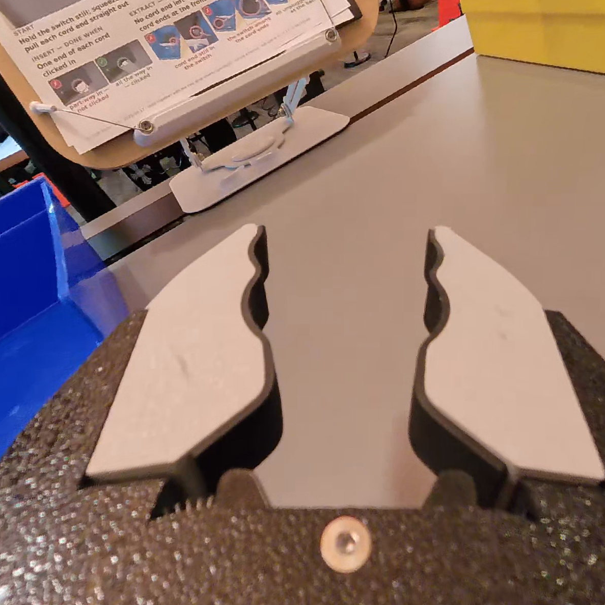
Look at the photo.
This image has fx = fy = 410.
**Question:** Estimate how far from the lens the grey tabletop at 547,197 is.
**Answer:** Depth: 24.3 centimetres.

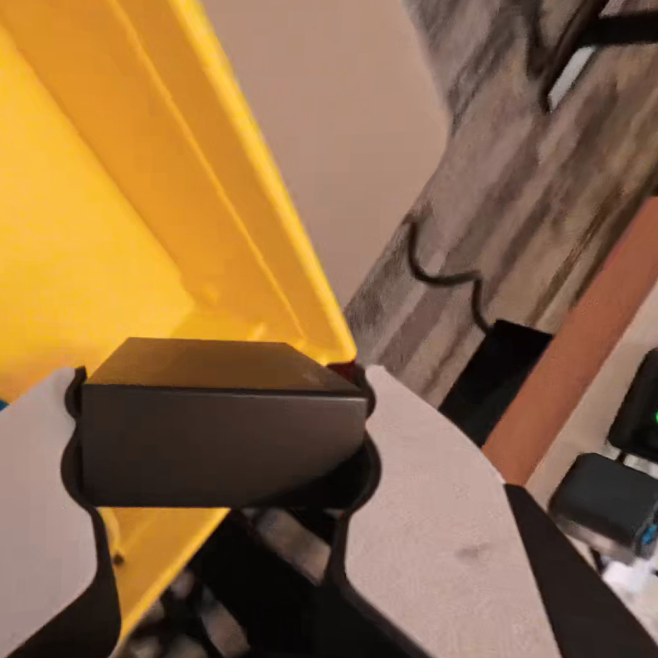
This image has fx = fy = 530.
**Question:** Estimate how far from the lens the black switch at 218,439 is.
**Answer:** Depth: 9.3 centimetres.

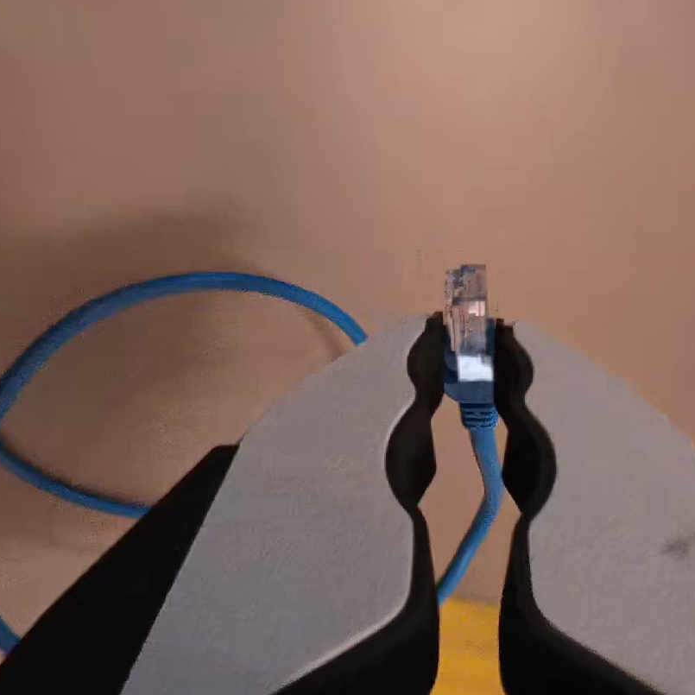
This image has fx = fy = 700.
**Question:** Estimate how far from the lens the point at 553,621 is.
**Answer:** Depth: 6.8 centimetres.

